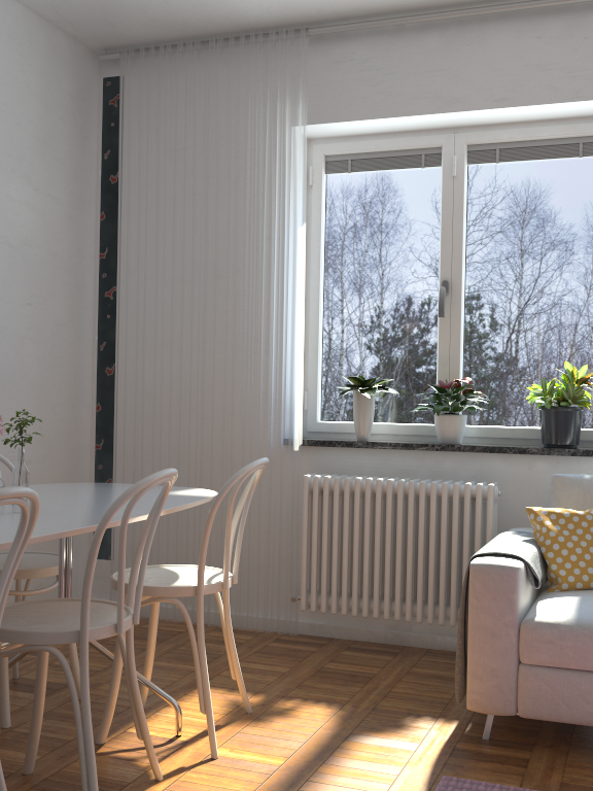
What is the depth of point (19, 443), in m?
2.56
